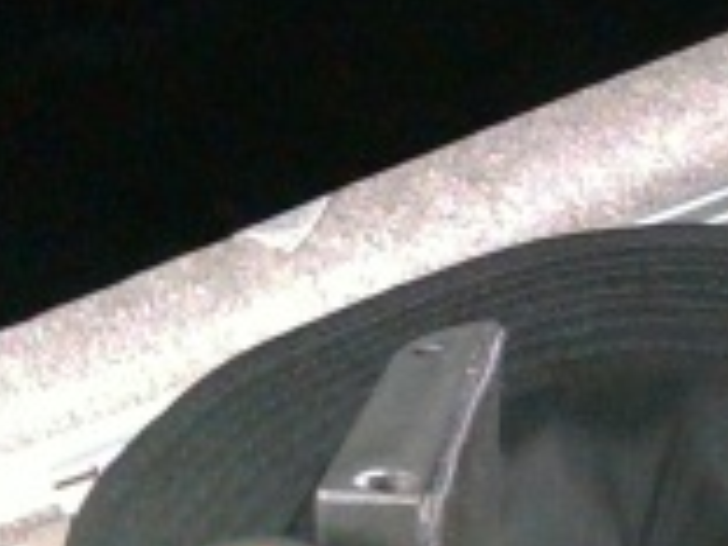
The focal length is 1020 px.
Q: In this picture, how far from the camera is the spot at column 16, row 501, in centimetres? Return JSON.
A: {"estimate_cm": 123.9}
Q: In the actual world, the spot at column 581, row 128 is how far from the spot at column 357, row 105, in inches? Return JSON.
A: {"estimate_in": 14.4}
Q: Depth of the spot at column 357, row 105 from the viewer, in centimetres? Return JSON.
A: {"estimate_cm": 113.8}
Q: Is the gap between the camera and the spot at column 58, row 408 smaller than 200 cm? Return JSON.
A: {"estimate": true}
